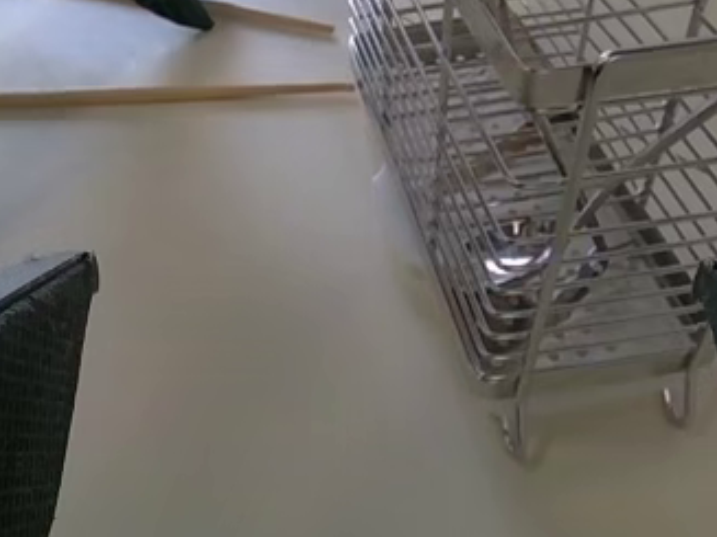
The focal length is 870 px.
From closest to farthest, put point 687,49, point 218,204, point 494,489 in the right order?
point 687,49, point 494,489, point 218,204

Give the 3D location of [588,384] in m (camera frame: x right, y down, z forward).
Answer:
(0.074, 0.038, 0.292)

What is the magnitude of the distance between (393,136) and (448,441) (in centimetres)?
14.0

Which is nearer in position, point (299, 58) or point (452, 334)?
point (452, 334)

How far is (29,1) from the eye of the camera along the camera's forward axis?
0.481m

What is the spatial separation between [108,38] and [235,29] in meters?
0.070

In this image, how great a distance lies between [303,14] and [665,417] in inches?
11.38

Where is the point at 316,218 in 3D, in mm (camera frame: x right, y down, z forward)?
(-18, -21, 358)

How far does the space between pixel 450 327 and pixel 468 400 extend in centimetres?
3.2

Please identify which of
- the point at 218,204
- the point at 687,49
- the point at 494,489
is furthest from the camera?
the point at 218,204

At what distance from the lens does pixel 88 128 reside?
0.402m

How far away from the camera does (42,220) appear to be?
359mm

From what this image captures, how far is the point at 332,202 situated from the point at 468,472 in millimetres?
134

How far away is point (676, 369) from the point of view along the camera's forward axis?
0.974ft

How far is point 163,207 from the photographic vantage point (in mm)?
364

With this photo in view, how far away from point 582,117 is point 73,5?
1.214 ft

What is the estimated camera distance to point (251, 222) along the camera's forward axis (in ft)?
1.171

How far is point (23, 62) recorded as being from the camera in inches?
17.35

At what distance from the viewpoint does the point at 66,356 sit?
0.292 feet

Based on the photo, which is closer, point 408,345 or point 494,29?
point 494,29

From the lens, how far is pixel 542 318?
0.256m

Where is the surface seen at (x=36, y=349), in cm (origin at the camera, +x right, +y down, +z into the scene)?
(-3.0, 0.8, 7.9)

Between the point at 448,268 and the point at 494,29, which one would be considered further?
the point at 448,268
